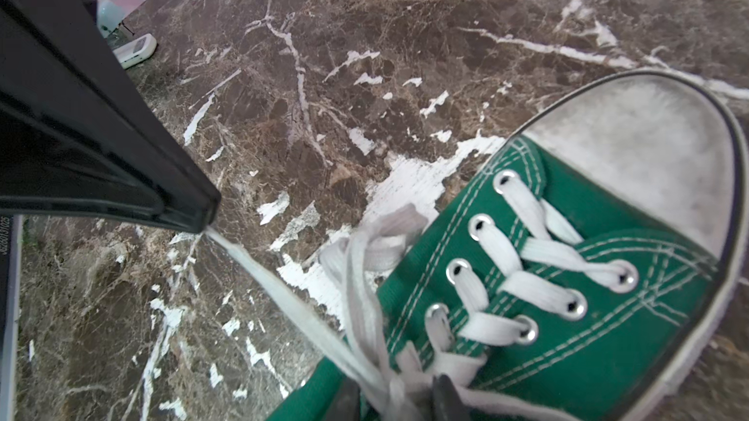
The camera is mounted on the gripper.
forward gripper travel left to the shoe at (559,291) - 2 cm
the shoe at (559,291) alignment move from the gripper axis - right by 5 cm, up by 2 cm
